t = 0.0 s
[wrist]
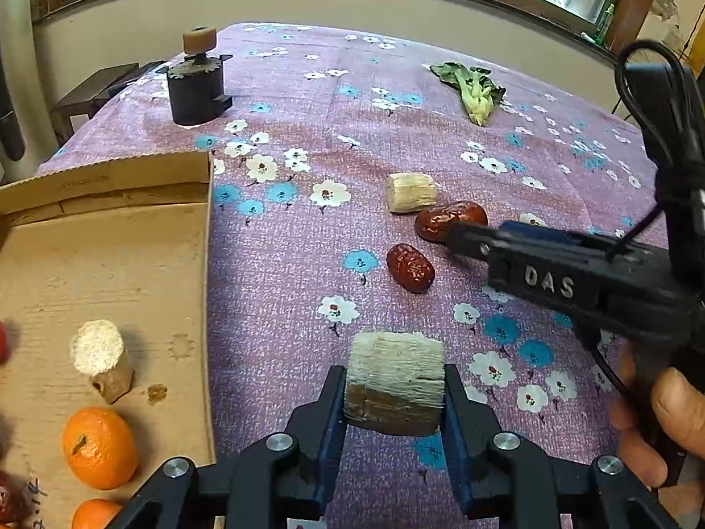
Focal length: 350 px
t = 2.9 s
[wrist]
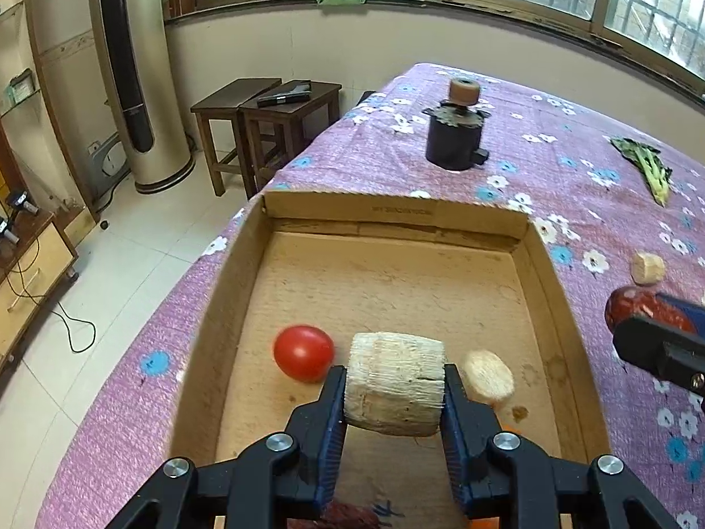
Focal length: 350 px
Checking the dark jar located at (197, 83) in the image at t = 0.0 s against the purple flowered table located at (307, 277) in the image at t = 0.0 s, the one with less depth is the purple flowered table.
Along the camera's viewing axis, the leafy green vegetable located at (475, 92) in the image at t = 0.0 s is 379 mm out.
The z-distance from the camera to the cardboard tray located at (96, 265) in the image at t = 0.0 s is 160 mm.
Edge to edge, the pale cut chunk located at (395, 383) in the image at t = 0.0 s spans 29 mm.
